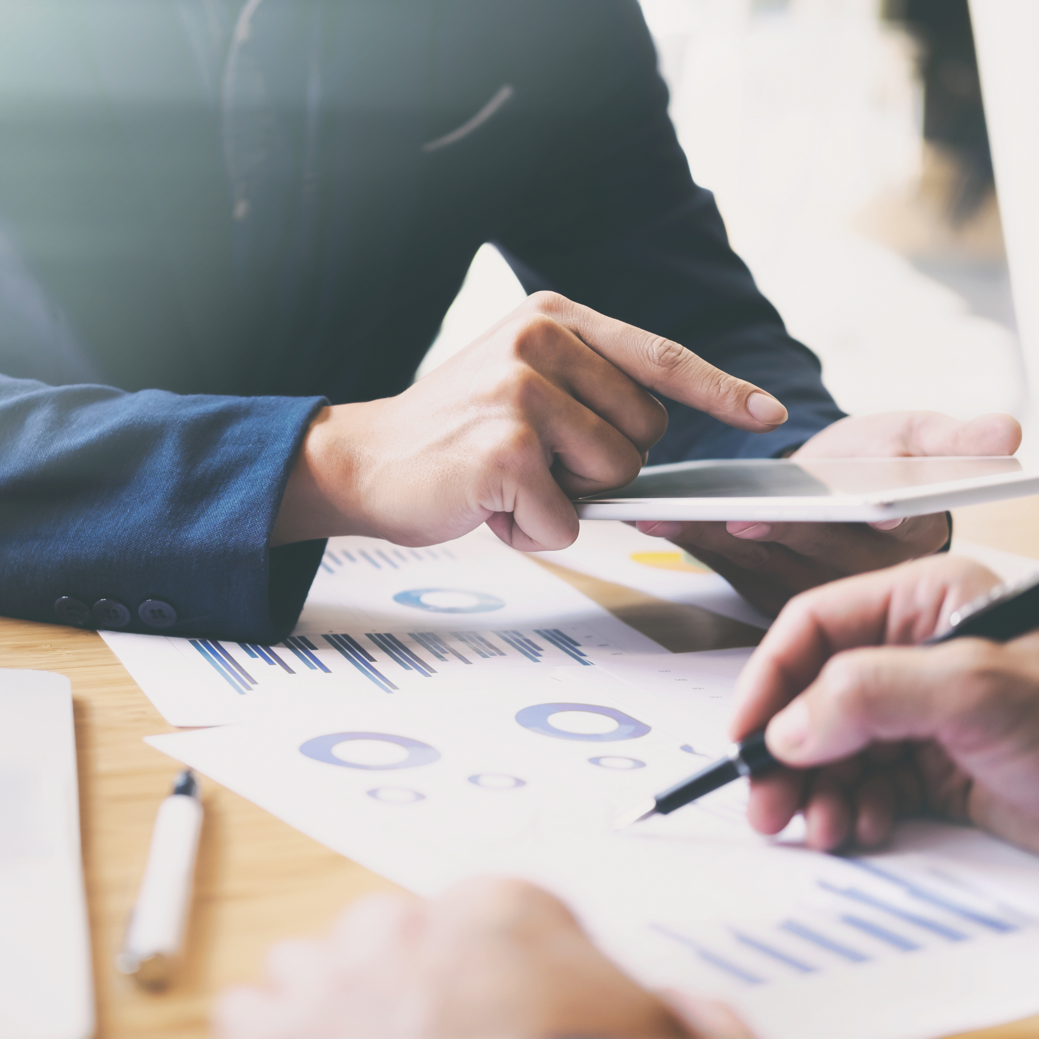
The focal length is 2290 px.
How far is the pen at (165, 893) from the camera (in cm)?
63.8
